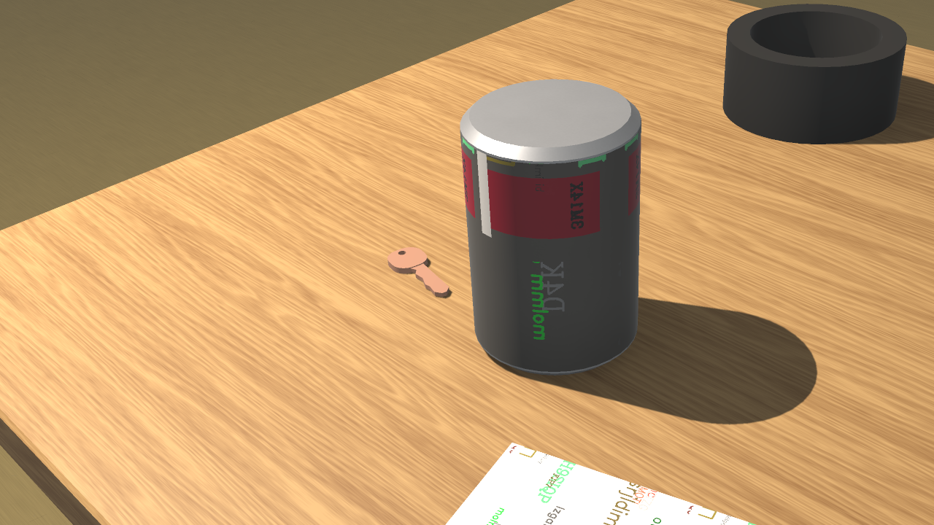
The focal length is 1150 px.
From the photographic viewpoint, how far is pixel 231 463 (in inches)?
18.26

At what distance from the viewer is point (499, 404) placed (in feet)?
1.59

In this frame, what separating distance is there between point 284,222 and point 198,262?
55 mm

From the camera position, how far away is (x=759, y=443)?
0.45 metres

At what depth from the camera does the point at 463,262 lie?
0.58 m

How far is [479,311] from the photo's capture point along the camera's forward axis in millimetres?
504

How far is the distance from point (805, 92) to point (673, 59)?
15.1 centimetres

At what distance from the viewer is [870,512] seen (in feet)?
1.37

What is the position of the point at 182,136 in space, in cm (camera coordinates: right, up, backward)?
(-56.4, 25.0, -228.1)

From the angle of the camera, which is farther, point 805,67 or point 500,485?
point 805,67

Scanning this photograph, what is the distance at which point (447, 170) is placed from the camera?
0.67 metres

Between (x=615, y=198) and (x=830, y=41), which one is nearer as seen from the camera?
(x=615, y=198)

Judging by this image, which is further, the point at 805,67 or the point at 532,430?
the point at 805,67

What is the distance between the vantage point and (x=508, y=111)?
47.2cm

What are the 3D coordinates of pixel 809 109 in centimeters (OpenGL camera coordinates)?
(19.6, 8.7, -65.8)

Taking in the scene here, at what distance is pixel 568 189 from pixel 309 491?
0.15 m

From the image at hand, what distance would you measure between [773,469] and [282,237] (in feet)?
0.96
